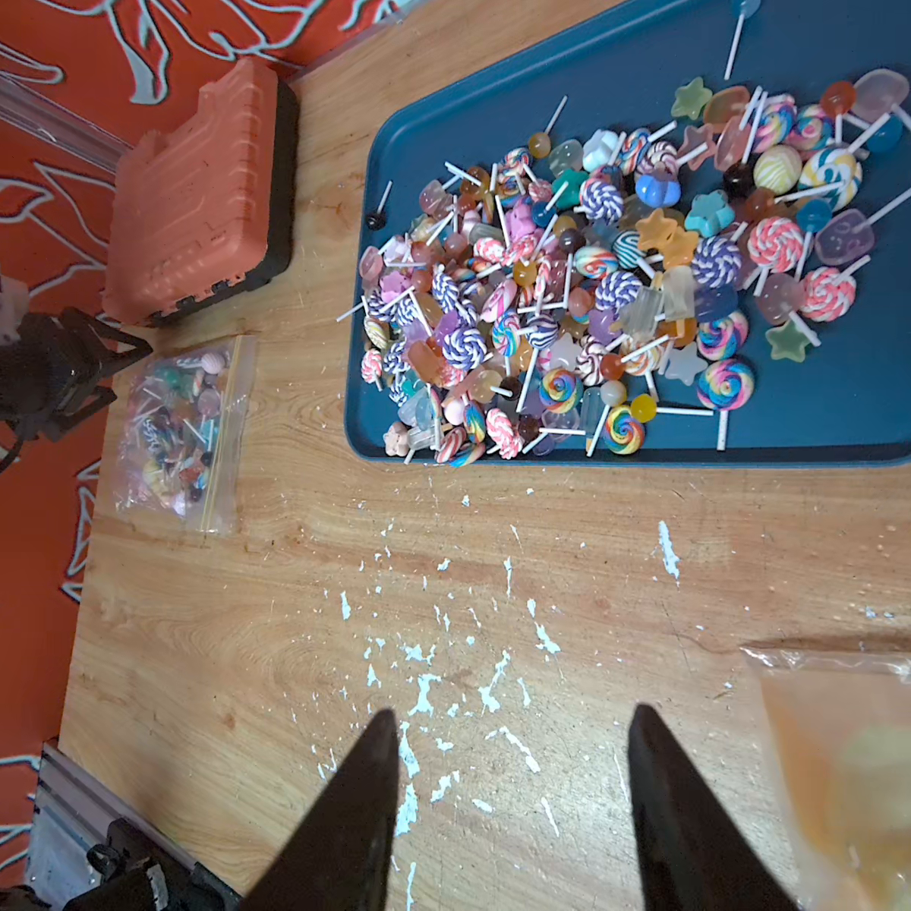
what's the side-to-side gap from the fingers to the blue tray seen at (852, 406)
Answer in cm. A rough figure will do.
16 cm right
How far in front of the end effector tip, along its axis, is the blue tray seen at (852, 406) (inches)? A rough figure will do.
6 in
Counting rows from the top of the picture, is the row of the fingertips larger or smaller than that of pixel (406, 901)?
smaller
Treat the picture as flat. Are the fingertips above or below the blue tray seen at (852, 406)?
below
